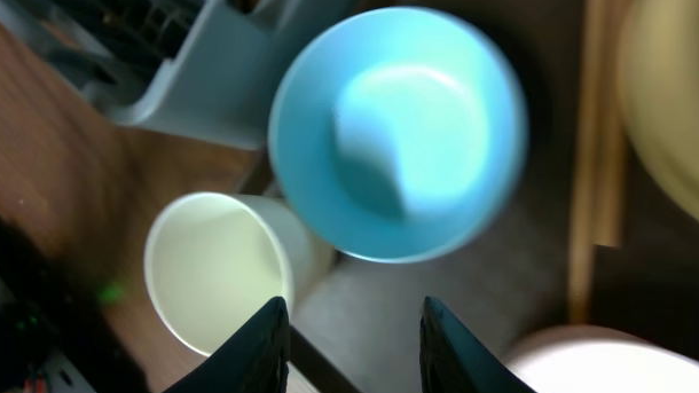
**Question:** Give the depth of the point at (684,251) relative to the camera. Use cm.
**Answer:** 18.1 cm

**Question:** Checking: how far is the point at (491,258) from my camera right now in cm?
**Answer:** 20.9 cm

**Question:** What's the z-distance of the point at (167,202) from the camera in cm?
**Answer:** 28.1 cm

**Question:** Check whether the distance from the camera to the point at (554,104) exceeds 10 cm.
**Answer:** yes

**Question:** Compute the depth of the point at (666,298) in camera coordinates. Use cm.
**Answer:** 18.4 cm

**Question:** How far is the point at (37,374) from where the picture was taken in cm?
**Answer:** 28.9 cm

